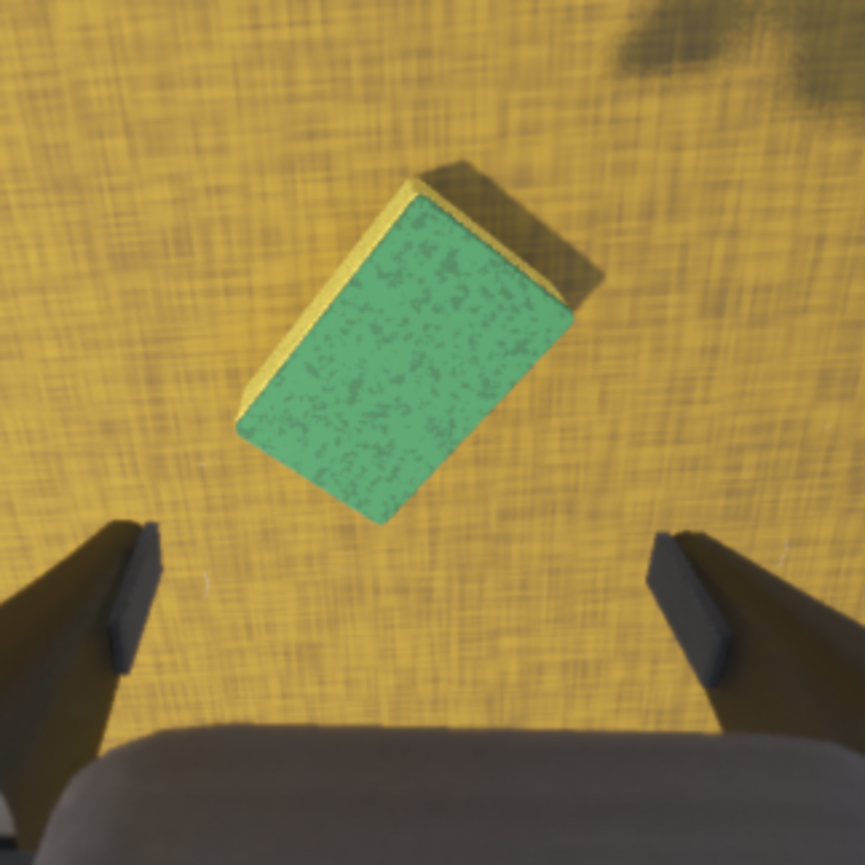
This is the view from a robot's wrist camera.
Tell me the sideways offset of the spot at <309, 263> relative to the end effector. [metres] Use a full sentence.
The lateral move that lines the hand up with the spot at <309, 263> is 0.021 meters to the left.
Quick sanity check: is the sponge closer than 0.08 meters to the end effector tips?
no
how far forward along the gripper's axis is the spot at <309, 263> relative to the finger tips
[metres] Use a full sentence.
Projected onto the approach axis, the distance from the fingertips to the spot at <309, 263> comes to 0.225 meters.
